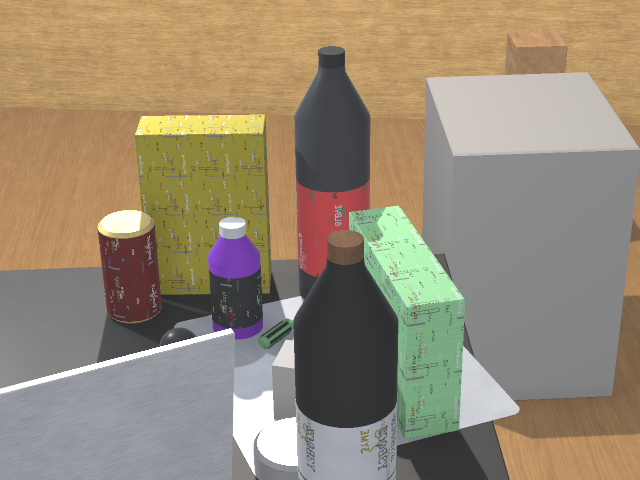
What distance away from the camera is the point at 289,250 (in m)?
3.579

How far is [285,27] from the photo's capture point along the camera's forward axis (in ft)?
14.157

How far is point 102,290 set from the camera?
60.92 inches

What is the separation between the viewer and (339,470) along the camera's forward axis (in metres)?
1.058

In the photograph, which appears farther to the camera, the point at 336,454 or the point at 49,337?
the point at 49,337

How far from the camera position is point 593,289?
2777 millimetres

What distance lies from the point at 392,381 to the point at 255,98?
11.425ft

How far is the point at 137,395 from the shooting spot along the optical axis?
41.20 inches

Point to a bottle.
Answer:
(235, 281)

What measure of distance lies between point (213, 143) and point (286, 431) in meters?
0.377

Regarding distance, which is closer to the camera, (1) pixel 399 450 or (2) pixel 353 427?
(2) pixel 353 427

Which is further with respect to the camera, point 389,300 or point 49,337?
point 49,337

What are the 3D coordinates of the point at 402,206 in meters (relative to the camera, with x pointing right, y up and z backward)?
(0.254, 0.103, -3.816)

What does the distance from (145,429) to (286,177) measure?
296.0 centimetres

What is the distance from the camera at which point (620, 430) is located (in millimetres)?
2809

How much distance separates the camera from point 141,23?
436.6 centimetres

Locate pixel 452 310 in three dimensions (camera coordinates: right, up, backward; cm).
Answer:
(12.9, -6.9, -121.1)

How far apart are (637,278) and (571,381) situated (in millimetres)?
630

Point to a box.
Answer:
(202, 191)
